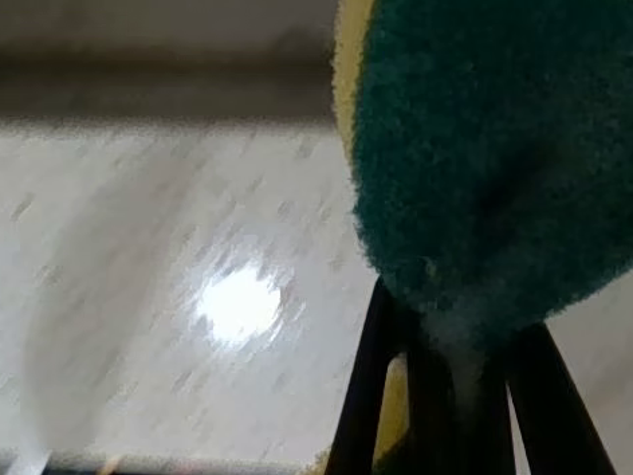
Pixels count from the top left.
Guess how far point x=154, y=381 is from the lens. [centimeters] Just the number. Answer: 25.1
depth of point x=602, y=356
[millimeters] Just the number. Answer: 229
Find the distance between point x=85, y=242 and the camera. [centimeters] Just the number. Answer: 24.5
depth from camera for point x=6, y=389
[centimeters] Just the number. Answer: 25.9
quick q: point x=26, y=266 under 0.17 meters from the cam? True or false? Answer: false
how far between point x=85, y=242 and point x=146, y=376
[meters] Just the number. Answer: 0.042
